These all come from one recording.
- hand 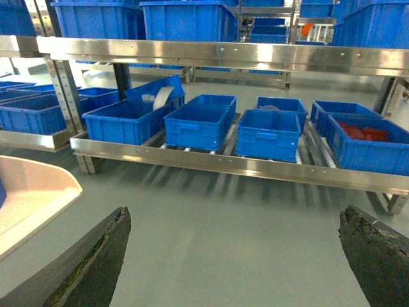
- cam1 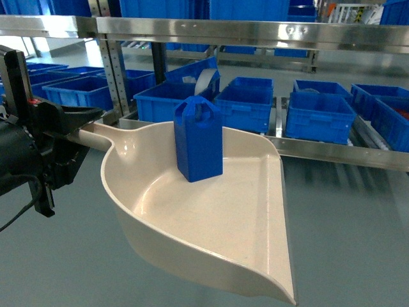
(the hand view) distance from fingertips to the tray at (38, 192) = 0.311 metres
